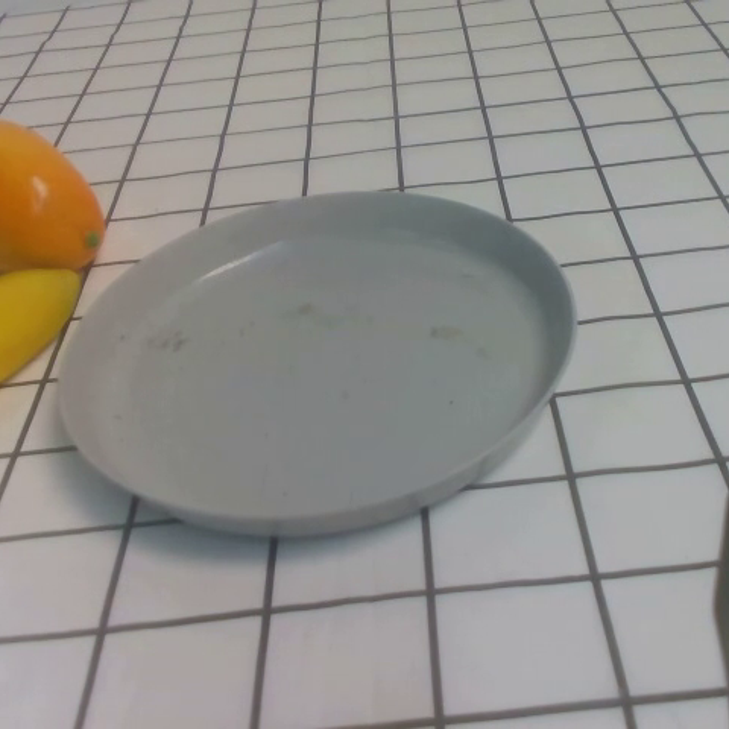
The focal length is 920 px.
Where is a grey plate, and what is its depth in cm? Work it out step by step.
Position in the image: (318, 357)
Opposite edges: (59, 411), (576, 320)
Size in pixels = sqrt((576 - 59)^2 + (411 - 320)^2) = 525 px
Physical size ≈ 19.0 cm
Distance = focal length * physical size / size in pixels = 920 * 19.0 / 525 = 33.3 cm
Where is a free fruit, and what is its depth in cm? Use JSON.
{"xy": [22, 189], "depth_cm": 38.4}
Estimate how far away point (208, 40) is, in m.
0.606
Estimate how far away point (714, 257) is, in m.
0.390
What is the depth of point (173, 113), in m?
0.533
